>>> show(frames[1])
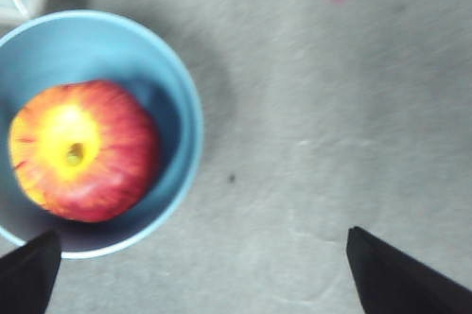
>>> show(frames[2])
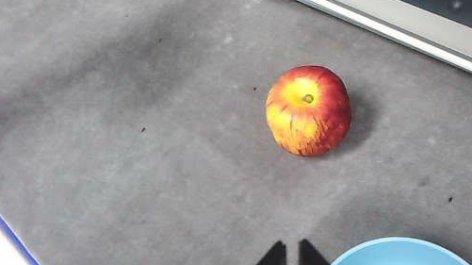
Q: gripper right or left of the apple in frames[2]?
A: Left.
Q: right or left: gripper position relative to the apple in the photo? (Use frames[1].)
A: Right.
